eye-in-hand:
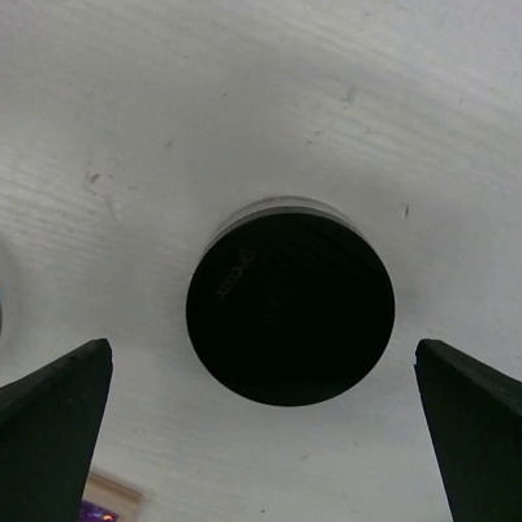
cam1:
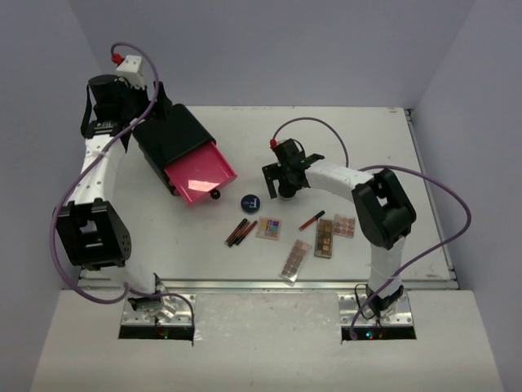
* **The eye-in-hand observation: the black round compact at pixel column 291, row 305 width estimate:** 2.5 inches
